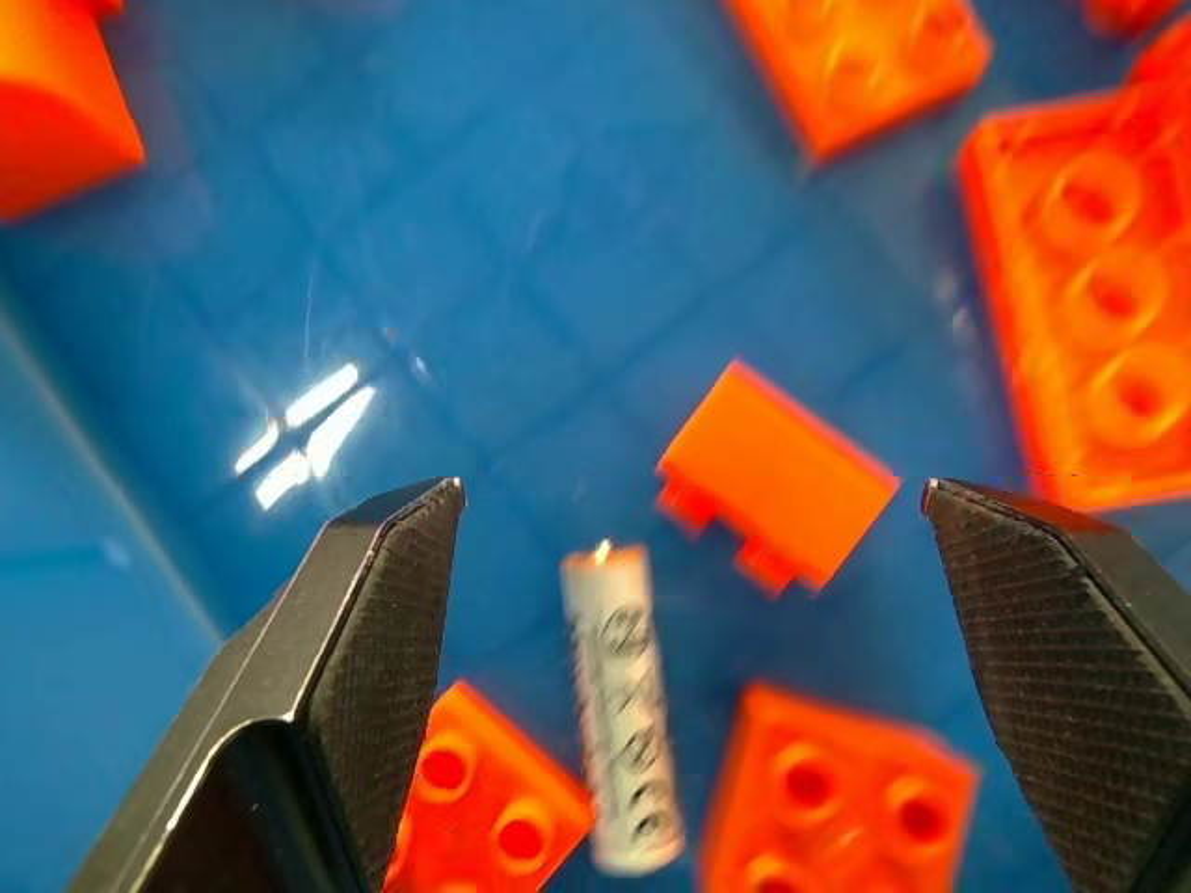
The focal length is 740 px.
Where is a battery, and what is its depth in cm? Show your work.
Pixel: (639, 836)
Edges: (580, 713), (665, 703)
Size in the image = sqrt((665 - 580)^2 + (713 - 703)^2) = 86 px
Real size: about 1.3 cm
Distance = focal length * real size / size in the image = 740 * 1.3 / 86 = 11.2 cm
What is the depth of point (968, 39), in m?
0.118
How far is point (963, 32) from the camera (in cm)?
11.8
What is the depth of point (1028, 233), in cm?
11.5
